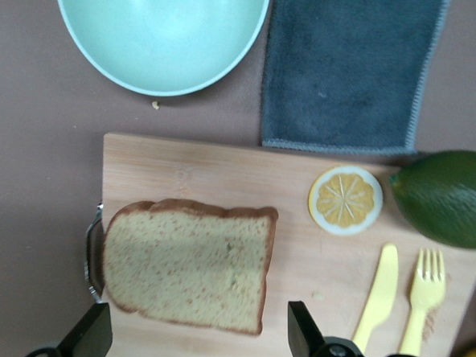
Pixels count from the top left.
Question: If the photo were rotated 90 degrees clockwise, which would be further right: the yellow knife @ (378,305) or the lemon slice @ (346,194)?
Answer: The lemon slice

Question: With y pointing up, when moving the mouse from the lemon slice @ (346,194) to the fork @ (428,287), is the vertical offset positive or negative?
Answer: Negative

Question: To touch the fork @ (428,287) and then the lemon slice @ (346,194), should the gripper travel to the right or left?
Answer: Left

